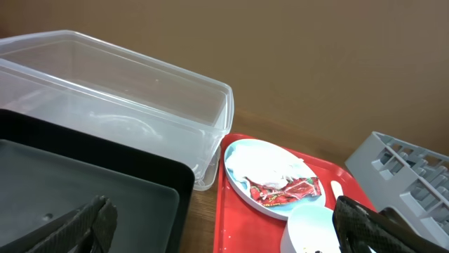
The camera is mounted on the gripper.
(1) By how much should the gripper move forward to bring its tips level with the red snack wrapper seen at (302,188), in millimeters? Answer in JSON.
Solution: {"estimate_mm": 219}
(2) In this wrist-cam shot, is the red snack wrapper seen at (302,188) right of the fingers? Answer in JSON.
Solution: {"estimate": true}
